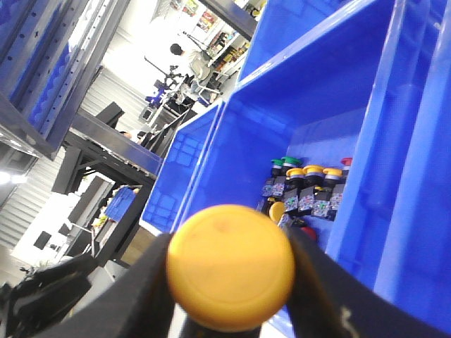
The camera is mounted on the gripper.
How far off is the big blue crate near column 185, row 154 from whoever took this picture?
Answer:
113.3 cm.
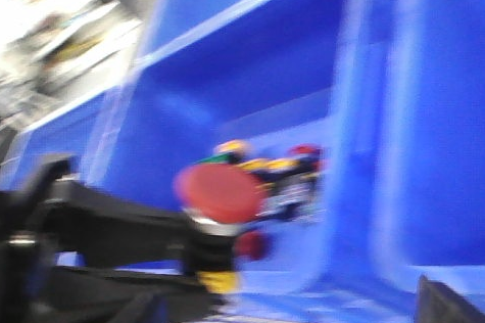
How far off is the red button near column 226, row 193 from whoever took this picture?
Answer:
21.7 cm.
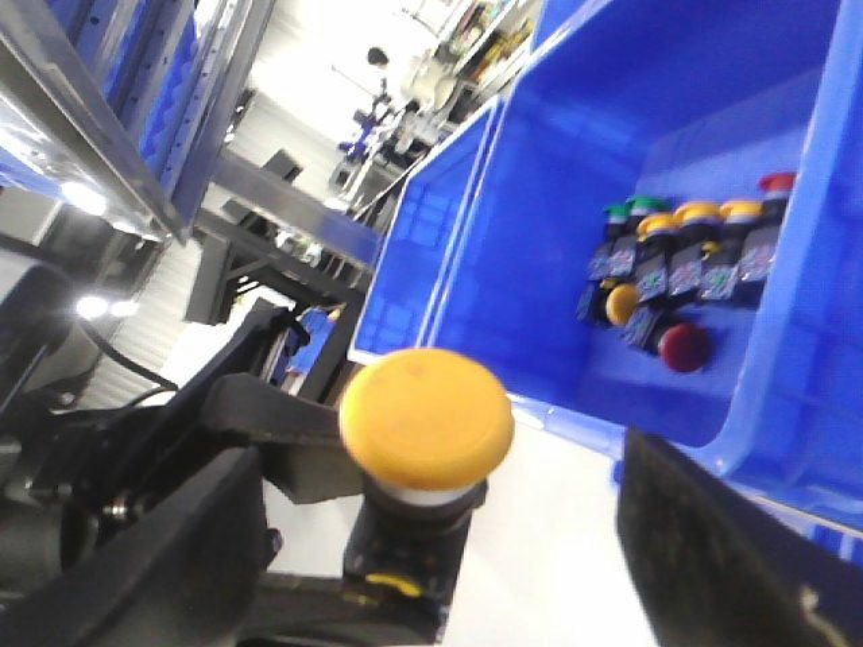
How far off is the big blue crate near column 681, row 100 from whoever took this picture?
Answer:
59.7 cm.
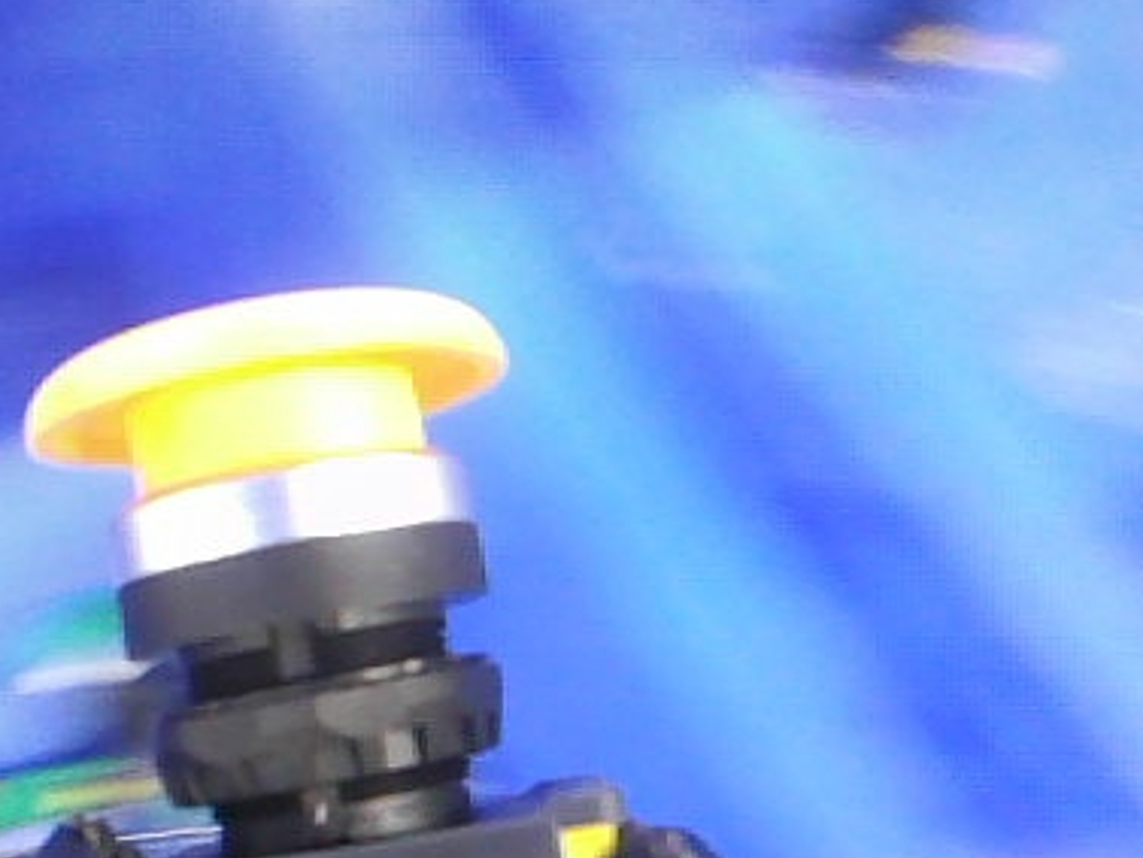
How far off is the yellow button near column 274, row 383 from whoever took this picture?
Answer:
10.6 cm.
